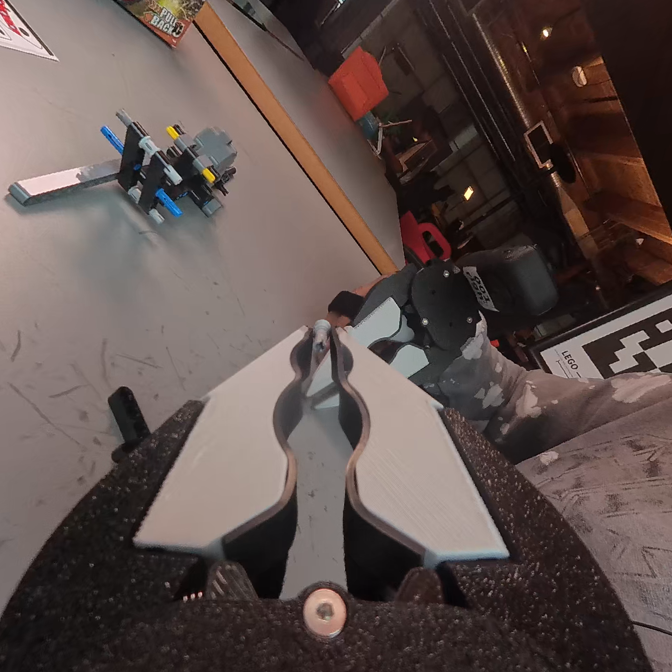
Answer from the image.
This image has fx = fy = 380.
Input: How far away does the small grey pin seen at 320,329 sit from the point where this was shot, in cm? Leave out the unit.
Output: 14
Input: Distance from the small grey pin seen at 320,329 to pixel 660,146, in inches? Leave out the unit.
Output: 179
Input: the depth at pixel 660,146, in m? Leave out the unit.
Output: 3.43
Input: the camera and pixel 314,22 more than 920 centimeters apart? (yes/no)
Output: no
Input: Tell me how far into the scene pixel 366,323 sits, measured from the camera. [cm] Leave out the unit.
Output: 29
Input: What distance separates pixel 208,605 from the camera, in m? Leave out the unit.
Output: 0.05
